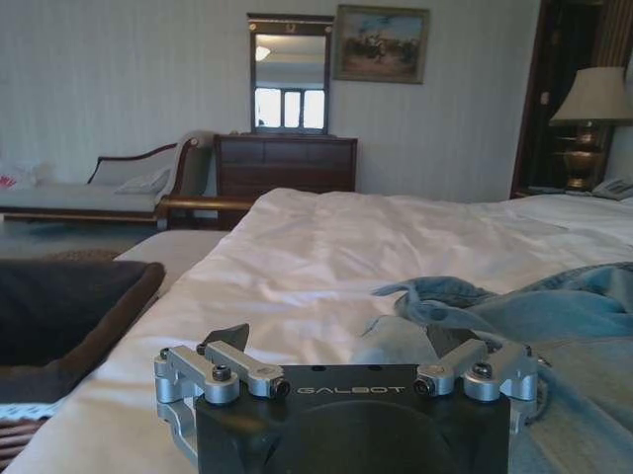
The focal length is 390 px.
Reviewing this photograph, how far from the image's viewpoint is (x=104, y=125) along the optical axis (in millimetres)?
3558

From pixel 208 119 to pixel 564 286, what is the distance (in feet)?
11.385

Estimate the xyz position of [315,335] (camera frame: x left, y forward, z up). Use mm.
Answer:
(5, 504, -121)

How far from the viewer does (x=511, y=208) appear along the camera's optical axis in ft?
5.323

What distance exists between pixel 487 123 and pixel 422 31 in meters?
1.020

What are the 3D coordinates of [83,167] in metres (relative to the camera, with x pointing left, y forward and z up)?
(2.210, 3.644, 0.701)

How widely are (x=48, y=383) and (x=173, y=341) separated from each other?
119 mm

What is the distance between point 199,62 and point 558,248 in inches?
132.98

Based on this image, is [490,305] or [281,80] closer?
[490,305]

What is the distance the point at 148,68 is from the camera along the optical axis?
11.295ft

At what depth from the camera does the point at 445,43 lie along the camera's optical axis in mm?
3441

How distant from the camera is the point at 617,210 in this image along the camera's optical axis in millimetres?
1247

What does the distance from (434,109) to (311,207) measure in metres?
2.669

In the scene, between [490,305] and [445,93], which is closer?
[490,305]

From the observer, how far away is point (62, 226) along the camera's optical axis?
3.539m

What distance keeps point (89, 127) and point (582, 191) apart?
3.989 m

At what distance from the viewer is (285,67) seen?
343.4cm

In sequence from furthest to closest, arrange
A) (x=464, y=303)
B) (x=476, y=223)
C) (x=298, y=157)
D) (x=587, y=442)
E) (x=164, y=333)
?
1. (x=298, y=157)
2. (x=476, y=223)
3. (x=464, y=303)
4. (x=164, y=333)
5. (x=587, y=442)

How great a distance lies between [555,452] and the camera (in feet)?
0.871

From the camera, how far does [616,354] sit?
501mm

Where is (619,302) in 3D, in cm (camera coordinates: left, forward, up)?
(-44.7, 57.5, -9.1)

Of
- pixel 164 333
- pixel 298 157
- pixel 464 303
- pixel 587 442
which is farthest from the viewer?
pixel 298 157
